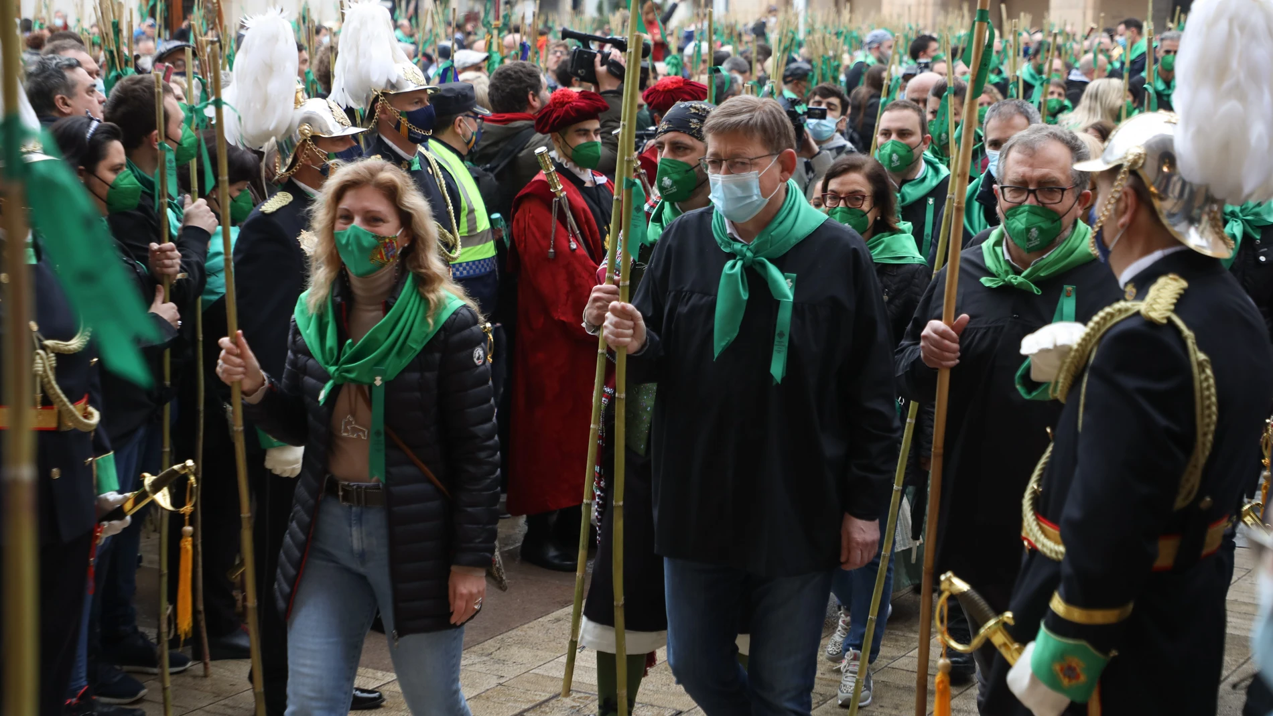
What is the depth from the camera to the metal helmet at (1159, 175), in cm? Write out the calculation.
Opposite edges: (1091, 159), (1229, 257)
Real size across the line of sight ≈ 32.8 cm
Apparent size = √((1229 - 1091)² + (257 - 159)²) = 169 px
Focal length ≈ 1320 px
Distance from the camera = focal length × real size / apparent size = 1320 × 32.8 / 169 = 256.2 cm
